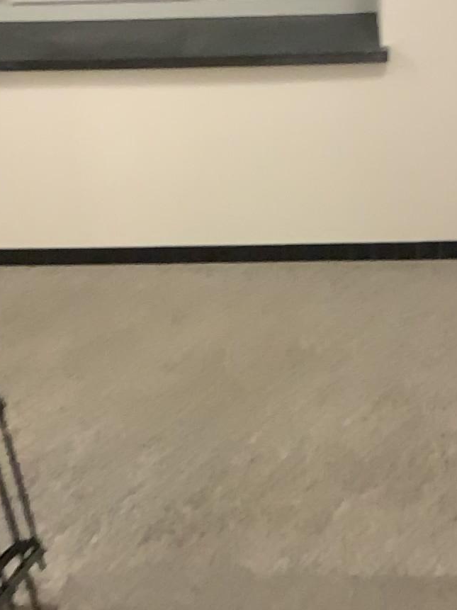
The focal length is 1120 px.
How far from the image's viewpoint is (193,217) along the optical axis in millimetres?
4932

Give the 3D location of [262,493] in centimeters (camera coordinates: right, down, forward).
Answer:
(12, 64, 378)

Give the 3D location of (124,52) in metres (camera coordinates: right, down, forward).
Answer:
(-0.42, -1.03, 4.59)

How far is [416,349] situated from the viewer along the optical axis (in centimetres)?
440

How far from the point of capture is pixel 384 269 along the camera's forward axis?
15.8 ft

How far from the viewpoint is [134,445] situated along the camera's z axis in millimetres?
4062

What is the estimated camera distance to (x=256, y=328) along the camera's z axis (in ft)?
15.0

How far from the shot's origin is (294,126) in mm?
4653

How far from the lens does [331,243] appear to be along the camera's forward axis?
4.92 m

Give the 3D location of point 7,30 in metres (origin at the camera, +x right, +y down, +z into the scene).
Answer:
(-0.91, -1.13, 4.67)

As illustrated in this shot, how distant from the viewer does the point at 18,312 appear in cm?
476

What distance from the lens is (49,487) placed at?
3890 mm
